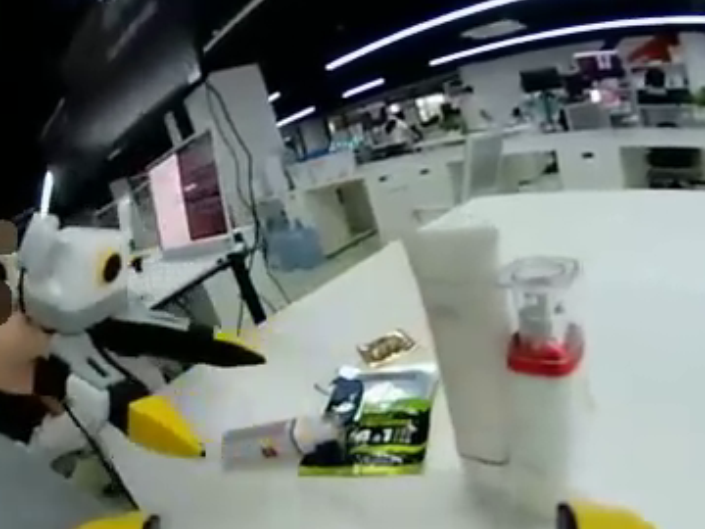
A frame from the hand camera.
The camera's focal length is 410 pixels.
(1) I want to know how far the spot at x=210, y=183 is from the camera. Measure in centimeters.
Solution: The spot at x=210, y=183 sits about 75.0 cm away.
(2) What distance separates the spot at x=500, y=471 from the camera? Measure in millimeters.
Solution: 233 mm, roughly.
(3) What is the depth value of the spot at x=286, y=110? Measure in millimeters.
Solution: Depth: 5430 mm.
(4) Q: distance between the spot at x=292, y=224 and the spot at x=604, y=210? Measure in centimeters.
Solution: Around 344.9 cm.
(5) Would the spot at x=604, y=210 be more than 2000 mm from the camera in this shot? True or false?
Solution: False.
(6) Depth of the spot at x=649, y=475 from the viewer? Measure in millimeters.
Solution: Estimated at 201 mm.
